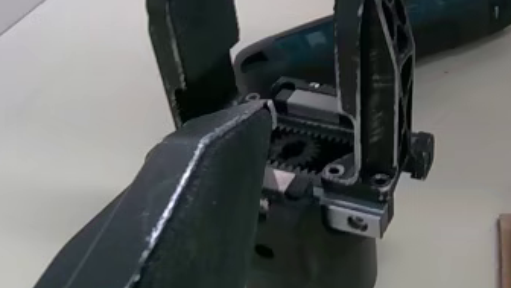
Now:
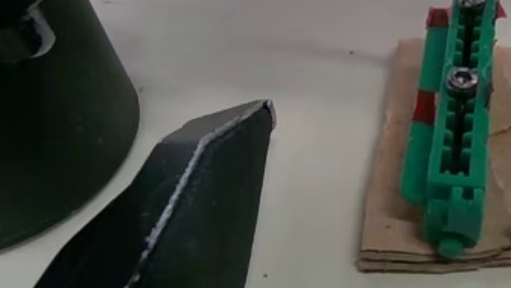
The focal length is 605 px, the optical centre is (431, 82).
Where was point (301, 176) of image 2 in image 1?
[465, 287]
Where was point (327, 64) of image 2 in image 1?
[463, 228]
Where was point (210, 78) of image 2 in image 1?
[404, 236]
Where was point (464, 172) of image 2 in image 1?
out of view
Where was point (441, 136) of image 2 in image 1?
out of view
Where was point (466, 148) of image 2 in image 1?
out of view
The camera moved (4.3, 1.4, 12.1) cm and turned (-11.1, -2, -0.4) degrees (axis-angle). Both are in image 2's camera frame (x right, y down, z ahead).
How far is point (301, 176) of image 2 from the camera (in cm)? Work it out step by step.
Match in image 1: (465, 287)
Lens distortion: small
With the camera's turn undone = (465, 287) rotated by (11.1, 2, 0.4) degrees = (483, 164)
Shift in x = 483 - 301 = 182 px
Pixels from centre = 483 - 431 = 52 px
Depth = (focal length * move right - pixels from centre * move ahead) / shift = (605 * 4.3 - 52 * 12.1) / 182 = (2601.5 - 629.2) / 182 = 1972.3 / 182 = 10.8 cm
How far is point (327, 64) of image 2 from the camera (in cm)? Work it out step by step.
Match in image 1: (463, 228)
Lens distortion: small
With the camera's turn undone = (463, 228) rotated by (11.1, 2, 0.4) degrees = (483, 109)
Shift in x = 483 - 327 = 156 px
Pixels from centre = 483 - 431 = 52 px
Depth = (focal length * move right - pixels from centre * move ahead) / shift = (605 * 4.3 - 52 * 12.1) / 156 = (2601.5 - 629.2) / 156 = 1972.3 / 156 = 12.6 cm
